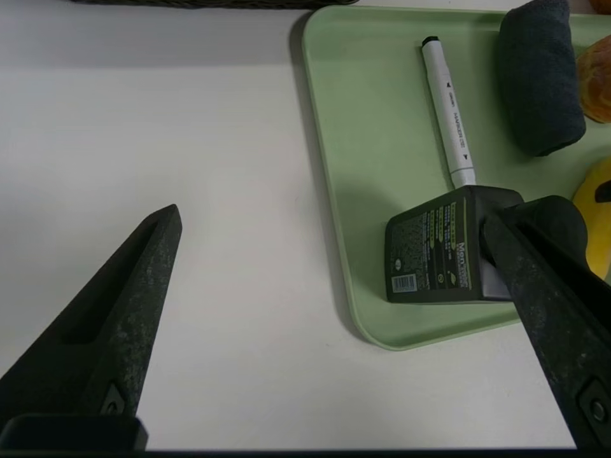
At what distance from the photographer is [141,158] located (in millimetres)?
275

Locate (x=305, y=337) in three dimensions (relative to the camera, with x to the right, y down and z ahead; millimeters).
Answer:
(0, 75, 282)

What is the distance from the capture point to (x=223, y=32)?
309mm

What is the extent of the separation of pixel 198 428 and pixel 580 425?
226mm

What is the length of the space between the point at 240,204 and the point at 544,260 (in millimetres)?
214

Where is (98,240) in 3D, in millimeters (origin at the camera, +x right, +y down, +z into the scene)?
(-132, 7, 258)

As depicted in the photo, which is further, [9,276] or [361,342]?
[361,342]

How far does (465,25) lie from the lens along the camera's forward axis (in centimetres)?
37.3

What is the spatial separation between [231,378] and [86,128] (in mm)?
190

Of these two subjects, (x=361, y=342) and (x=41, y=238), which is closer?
(x=41, y=238)

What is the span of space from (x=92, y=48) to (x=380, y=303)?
0.270 meters

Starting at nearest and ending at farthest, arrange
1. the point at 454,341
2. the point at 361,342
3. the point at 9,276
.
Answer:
the point at 9,276
the point at 361,342
the point at 454,341

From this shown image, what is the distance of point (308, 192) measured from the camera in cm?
30.3

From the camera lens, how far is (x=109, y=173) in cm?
26.8

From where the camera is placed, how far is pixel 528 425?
0.316 meters

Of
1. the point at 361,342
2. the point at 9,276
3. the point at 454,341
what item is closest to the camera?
the point at 9,276

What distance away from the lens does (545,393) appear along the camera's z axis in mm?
325

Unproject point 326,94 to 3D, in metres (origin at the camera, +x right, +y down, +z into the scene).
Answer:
(0.016, -0.104, 0.319)

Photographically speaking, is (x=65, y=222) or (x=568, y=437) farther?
(x=568, y=437)

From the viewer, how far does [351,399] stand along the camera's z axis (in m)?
0.282

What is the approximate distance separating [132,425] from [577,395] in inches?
3.37

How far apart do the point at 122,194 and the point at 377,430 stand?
0.235 meters

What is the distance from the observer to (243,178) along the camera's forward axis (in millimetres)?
292
